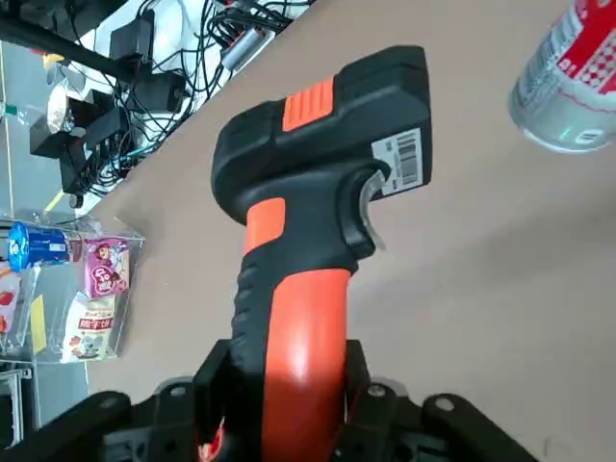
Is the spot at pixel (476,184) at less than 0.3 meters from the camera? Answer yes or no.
No
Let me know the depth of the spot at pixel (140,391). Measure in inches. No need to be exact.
Close to 34 inches.
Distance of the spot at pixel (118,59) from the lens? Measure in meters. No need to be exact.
0.93 meters, roughly.
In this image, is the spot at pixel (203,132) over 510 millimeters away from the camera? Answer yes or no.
Yes
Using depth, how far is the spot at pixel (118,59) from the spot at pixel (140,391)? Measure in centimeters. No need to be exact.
Around 81 centimeters, point to point.
